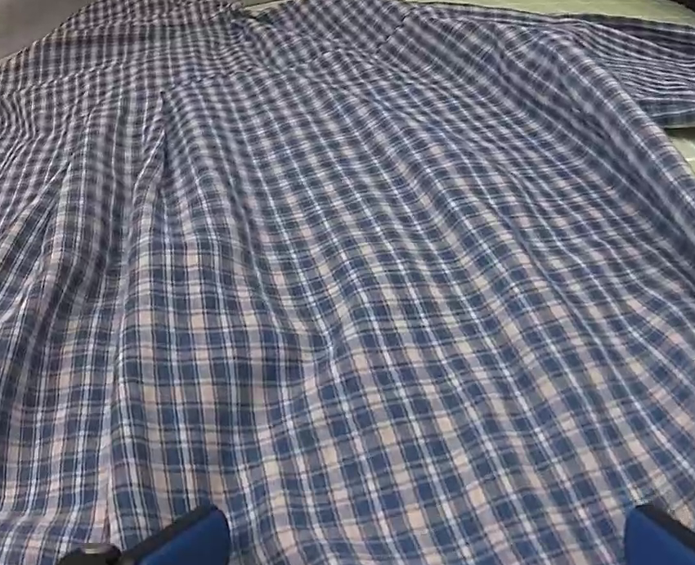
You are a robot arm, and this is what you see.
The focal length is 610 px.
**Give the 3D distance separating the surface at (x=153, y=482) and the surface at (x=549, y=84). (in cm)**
Estimated: 26.7 centimetres.

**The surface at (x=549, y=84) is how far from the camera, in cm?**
The depth is 29.9 centimetres.

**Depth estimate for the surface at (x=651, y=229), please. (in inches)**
Close to 9.2 inches.

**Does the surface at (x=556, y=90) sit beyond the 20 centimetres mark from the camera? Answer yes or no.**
yes

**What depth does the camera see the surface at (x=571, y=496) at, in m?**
Maybe 0.149 metres.

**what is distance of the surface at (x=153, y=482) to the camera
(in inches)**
Roughly 6.2 inches.

